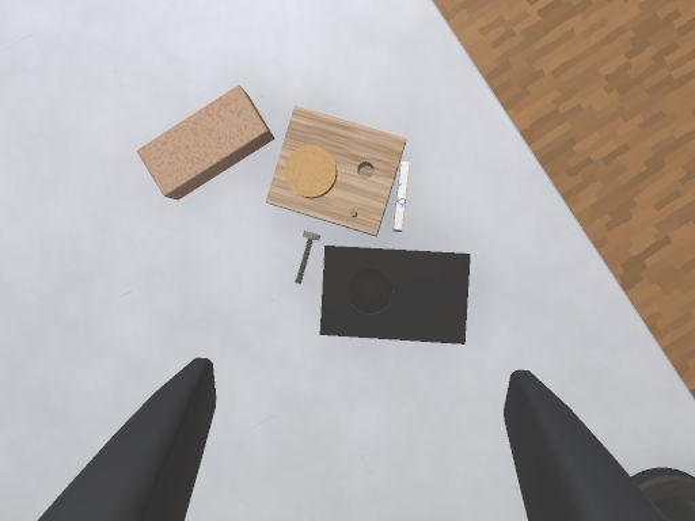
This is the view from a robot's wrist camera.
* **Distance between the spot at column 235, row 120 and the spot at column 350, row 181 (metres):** 0.104
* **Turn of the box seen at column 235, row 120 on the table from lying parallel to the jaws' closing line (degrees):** 34
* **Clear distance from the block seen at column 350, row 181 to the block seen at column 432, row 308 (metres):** 0.010
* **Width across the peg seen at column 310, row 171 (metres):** 0.040
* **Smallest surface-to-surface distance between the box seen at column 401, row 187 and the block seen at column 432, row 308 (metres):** 0.015
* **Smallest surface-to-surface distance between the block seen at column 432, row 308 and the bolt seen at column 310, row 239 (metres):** 0.011
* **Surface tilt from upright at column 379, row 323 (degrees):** 90
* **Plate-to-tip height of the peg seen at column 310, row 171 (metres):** 0.013
